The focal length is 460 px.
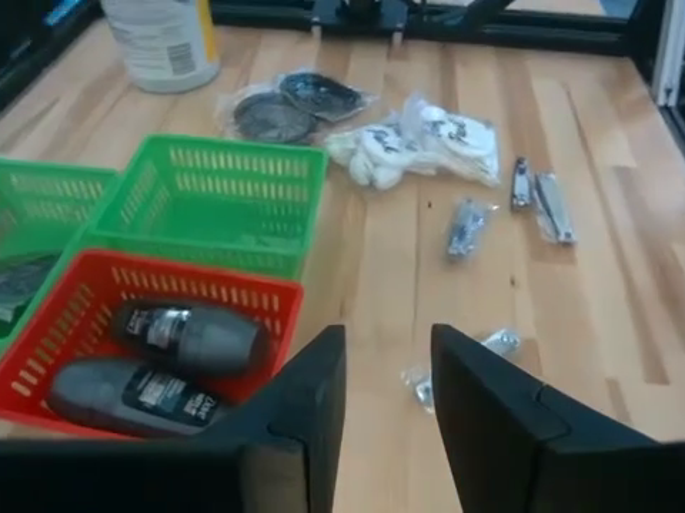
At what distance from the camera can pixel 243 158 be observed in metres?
0.387

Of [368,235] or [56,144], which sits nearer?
[368,235]

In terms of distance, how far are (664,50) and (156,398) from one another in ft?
2.094

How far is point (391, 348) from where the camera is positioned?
1.068 feet

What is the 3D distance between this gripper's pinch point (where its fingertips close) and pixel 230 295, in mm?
213

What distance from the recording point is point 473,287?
0.360m

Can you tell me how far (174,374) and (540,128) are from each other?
434mm

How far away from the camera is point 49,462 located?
3.4 centimetres

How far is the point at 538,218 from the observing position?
40.6 centimetres

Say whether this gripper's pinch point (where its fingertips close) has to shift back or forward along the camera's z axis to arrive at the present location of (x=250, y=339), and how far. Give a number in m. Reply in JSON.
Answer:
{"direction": "forward", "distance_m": 0.173}

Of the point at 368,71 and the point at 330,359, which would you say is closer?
the point at 330,359

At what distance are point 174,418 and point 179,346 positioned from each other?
4.3cm

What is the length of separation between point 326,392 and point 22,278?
311mm

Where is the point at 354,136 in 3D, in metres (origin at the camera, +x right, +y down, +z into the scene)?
(0.012, -0.113, 0.434)

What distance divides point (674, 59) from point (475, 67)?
22.4 cm

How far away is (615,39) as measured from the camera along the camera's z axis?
591 mm

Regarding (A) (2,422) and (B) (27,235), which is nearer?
(A) (2,422)

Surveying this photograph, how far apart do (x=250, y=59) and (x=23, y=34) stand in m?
0.366

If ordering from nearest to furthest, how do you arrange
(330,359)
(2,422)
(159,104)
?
(330,359) < (2,422) < (159,104)

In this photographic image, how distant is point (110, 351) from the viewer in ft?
1.039

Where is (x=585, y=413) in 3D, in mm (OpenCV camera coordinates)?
(34, 22, 64)

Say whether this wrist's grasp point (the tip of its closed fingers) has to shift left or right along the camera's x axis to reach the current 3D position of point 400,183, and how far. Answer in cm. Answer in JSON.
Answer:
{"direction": "right", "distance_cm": 4.2}

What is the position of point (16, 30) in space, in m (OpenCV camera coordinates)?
(-0.164, -0.114, 0.235)

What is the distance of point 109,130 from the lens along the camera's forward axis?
48.1 cm

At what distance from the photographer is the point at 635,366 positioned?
0.317 metres

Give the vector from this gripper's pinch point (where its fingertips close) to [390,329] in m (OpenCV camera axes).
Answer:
(0.022, 0.033, 0.226)

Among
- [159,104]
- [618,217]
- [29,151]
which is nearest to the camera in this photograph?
[618,217]
